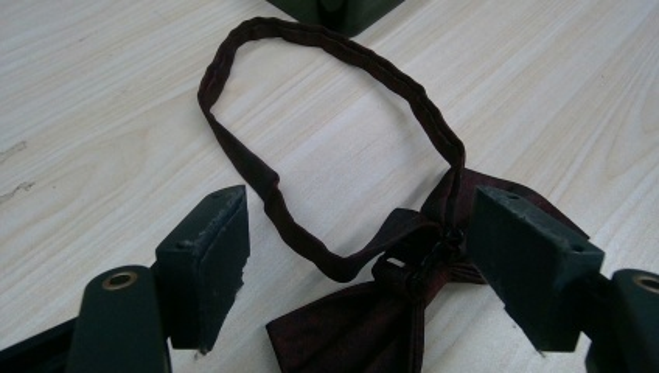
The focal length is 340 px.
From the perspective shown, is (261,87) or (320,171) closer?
(320,171)

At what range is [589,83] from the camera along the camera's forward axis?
0.191 m

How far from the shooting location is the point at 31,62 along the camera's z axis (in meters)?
0.201

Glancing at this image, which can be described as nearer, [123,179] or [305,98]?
[123,179]

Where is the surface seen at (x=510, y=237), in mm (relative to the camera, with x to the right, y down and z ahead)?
(43, 12, 80)

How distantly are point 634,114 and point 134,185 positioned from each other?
0.261 m

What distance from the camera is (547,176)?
0.163m

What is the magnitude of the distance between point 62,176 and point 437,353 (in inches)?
7.44

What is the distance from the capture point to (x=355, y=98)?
18.6cm

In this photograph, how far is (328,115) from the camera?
18.1cm

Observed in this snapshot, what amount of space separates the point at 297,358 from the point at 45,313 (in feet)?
0.344

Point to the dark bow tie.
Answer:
(389,311)

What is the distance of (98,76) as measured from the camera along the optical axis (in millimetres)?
195

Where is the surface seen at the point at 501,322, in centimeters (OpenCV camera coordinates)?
(6.8, 5.4, 13.2)

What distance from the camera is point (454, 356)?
0.127m

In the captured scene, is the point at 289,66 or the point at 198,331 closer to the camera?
the point at 198,331

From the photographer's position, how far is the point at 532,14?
219 mm

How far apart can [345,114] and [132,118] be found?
0.376ft
